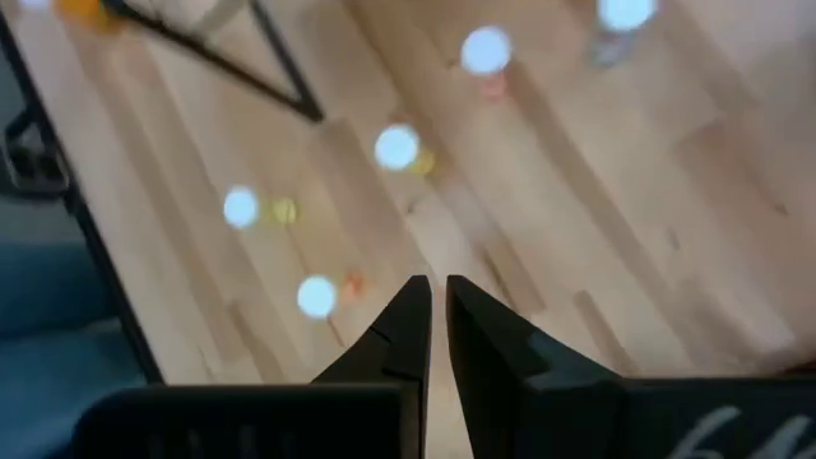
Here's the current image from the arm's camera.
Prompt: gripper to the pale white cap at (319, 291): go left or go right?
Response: left

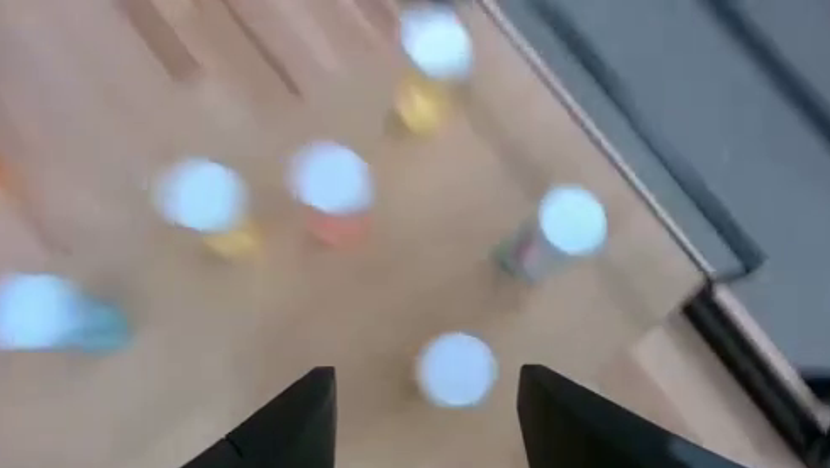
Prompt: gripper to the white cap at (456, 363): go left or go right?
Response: right

